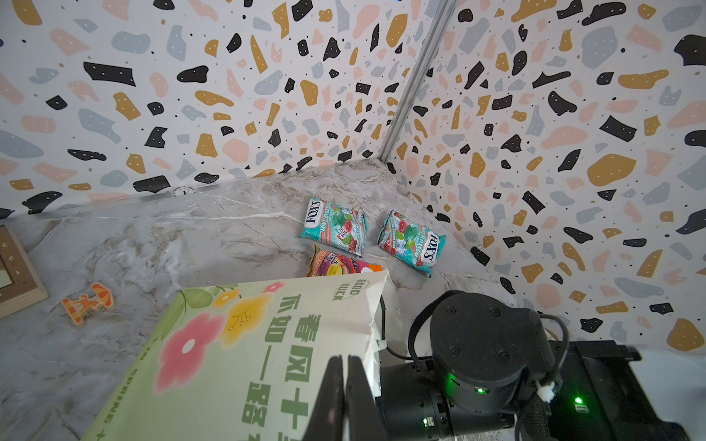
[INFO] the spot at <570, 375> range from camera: 18.3 centimetres
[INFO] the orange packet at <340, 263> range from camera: 48.1 centimetres
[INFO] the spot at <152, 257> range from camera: 41.5 centimetres
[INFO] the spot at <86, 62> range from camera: 34.2 centimetres
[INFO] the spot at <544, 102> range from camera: 54.2 centimetres
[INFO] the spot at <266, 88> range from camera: 50.7 centimetres
